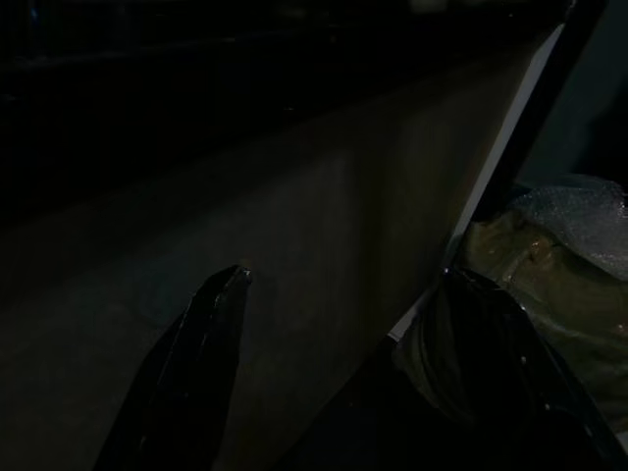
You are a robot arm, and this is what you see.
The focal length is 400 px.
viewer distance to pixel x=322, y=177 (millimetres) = 345
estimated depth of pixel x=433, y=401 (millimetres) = 878
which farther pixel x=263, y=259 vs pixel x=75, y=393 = pixel x=263, y=259
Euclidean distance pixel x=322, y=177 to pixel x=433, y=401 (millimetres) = 725
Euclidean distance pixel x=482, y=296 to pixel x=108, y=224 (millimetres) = 179
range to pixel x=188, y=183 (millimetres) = 228
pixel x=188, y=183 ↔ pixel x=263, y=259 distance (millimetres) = 125
